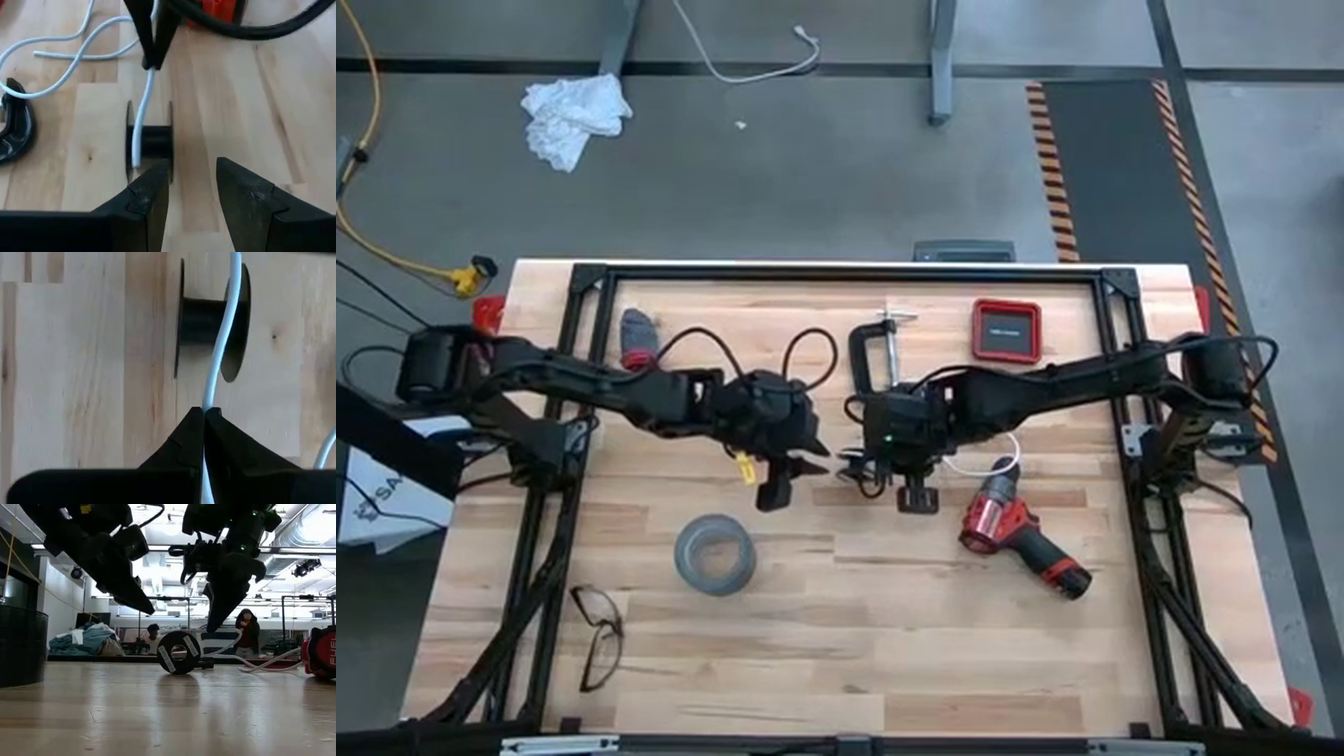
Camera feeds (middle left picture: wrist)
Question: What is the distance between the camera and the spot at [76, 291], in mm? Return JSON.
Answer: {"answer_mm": 174}

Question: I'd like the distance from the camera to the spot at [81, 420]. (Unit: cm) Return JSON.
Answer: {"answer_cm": 17.5}

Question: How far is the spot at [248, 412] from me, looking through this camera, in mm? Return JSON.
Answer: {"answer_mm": 175}

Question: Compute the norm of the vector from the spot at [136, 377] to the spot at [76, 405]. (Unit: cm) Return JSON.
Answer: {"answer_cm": 4.6}

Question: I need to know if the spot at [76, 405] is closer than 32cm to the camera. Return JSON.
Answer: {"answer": true}

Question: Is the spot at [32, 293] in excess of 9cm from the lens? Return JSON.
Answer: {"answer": true}

